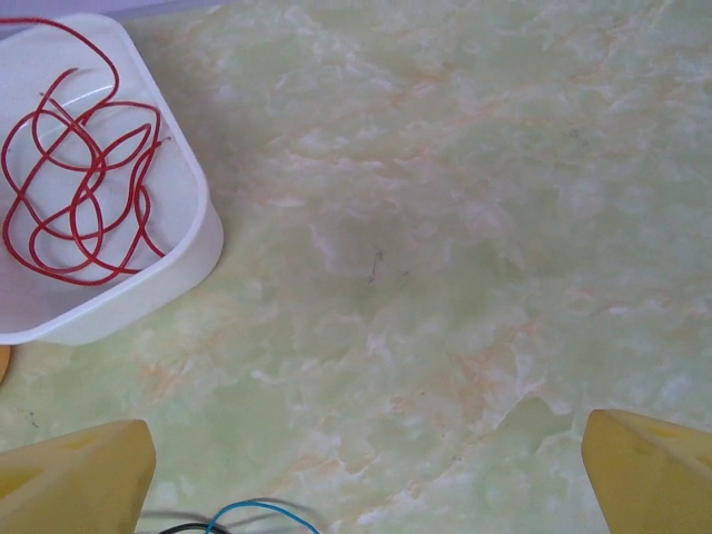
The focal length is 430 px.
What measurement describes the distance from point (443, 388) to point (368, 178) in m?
0.16

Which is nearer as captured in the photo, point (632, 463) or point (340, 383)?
point (632, 463)

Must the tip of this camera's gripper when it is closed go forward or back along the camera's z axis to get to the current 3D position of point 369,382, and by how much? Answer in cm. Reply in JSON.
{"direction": "forward", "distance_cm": 18.6}

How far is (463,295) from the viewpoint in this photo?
29.5cm

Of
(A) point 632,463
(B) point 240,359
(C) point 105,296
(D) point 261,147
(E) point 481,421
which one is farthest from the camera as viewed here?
(D) point 261,147

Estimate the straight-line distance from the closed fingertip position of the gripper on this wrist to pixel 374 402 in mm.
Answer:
188

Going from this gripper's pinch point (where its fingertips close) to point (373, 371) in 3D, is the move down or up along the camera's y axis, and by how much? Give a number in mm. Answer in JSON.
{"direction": "down", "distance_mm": 30}

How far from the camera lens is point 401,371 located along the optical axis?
0.919ft

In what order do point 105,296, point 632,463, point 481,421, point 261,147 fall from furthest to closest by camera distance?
point 261,147
point 481,421
point 105,296
point 632,463

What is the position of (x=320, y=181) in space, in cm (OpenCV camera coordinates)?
(-3.0, -6.7, 33.7)

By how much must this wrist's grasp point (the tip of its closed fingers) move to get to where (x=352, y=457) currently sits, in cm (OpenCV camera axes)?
(-0.6, 7.9, 17.0)

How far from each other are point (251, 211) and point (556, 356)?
23.8 centimetres

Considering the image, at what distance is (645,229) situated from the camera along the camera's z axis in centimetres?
30.4

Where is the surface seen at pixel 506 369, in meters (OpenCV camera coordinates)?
(0.094, 0.065, 0.275)

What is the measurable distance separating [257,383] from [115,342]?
0.11m

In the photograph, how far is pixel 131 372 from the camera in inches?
11.48

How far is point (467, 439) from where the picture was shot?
26.2cm

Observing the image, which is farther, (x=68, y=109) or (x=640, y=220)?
(x=68, y=109)

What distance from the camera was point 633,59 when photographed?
1.180 ft

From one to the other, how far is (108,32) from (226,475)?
337mm

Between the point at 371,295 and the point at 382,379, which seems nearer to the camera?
the point at 382,379

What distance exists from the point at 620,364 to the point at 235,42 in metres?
0.41

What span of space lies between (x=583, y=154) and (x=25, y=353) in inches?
17.08

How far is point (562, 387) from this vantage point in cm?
26.9

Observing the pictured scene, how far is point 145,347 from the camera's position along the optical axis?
0.30 metres

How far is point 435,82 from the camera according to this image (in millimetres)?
365

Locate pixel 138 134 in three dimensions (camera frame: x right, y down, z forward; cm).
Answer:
(-18.4, -11.2, 35.9)
